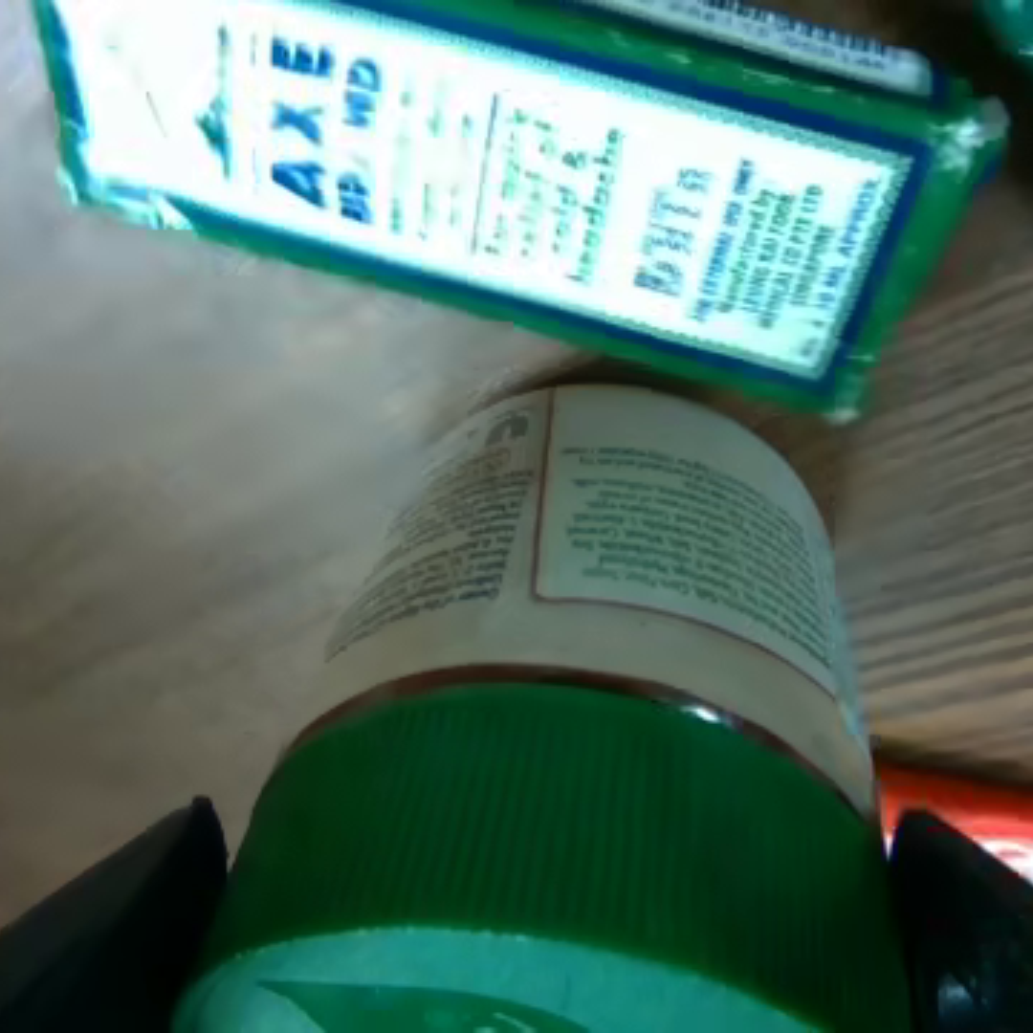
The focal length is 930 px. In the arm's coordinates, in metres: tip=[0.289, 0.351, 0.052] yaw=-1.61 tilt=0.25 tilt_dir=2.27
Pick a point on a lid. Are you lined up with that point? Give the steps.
Lid: at (560, 859)
Spot straight below the gripper: (629, 511)
Error right in the picture ≈ 0.004 m
Error up in the picture ≈ 0.026 m, after correcting for the viewing angle (in raw pixels, the point is below the landing spot)
Picture right, in the arm's axes = (cos(yaw), sin(yaw)) = (cos(-1.61), sin(-1.61)) = (-0.039, -0.999)
Picture up, in the arm's axes = (-sin(yaw), cos(yaw)) = (0.999, -0.039)
Move = error right × picture right + error up × picture up = 0.004 × (-0.039, -0.999) + 0.026 × (0.999, -0.039) = (0.026, -0.005) m
Target = tip + move = (0.289, 0.351) + (0.026, -0.005) = (0.315, 0.346) m
Distance to move = √(0.026² + (-0.005)²) = 0.026 m
Lined up (within 0.02 m)? 0.026 ≥ 0.02, so no
